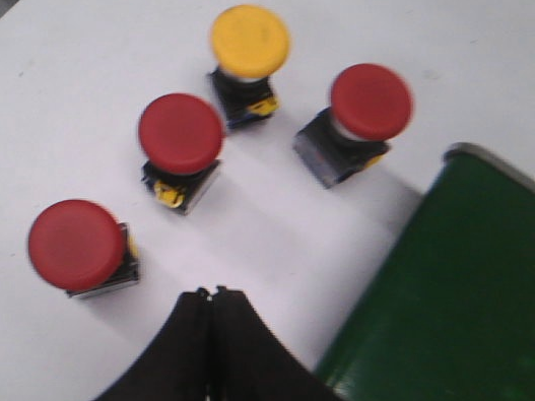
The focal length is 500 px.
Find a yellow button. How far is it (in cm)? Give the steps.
Location: (249, 37)
Edges: (211, 41), (289, 41)
Size in the image = 289 - 211 = 78 px
Real size ≈ 3.7 cm
Distance = focal length × real size / size in the image = 500 × 3.7 / 78 = 23.7 cm
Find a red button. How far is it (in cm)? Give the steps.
Location: (180, 128)
Edges: (138, 134), (222, 134)
Size in the image = 222 - 138 = 84 px
Real size ≈ 3.7 cm
Distance = focal length × real size / size in the image = 500 × 3.7 / 84 = 22.0 cm
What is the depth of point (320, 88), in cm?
31.3
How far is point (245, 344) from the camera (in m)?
0.086
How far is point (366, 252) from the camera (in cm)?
28.8
